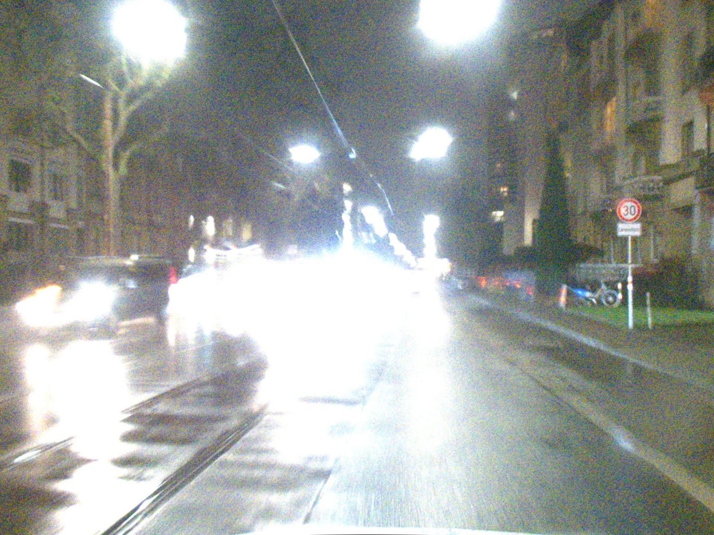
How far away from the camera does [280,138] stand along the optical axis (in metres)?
36.0

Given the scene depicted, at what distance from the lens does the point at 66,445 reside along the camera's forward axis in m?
6.39

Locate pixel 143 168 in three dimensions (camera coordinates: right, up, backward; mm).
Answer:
(-15935, 7073, -53902)

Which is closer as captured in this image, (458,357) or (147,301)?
(458,357)

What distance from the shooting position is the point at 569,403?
29.6ft

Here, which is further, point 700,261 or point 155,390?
point 700,261

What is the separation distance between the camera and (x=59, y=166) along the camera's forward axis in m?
41.7

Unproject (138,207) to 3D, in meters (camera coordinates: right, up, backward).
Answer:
(-16.12, 4.24, -53.29)

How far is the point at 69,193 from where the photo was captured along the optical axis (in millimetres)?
42615

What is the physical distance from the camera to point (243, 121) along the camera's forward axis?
32.5 metres

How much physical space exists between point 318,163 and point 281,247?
22.9 ft

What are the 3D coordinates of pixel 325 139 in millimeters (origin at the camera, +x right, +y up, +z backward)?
(-1716, 6666, -39478)

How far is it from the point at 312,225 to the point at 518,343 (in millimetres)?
57930

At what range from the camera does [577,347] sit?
19238mm

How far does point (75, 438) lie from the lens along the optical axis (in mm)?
6753

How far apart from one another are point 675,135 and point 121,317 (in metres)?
25.4

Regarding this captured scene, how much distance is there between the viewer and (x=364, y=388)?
9.79 metres

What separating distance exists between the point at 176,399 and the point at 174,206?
2085 inches

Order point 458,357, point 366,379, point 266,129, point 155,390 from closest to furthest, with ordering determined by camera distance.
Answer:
point 155,390 → point 366,379 → point 458,357 → point 266,129

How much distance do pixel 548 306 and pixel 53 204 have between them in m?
27.8

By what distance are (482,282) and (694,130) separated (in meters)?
31.4

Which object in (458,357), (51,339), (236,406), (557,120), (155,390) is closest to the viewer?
(236,406)

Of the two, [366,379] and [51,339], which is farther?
[51,339]
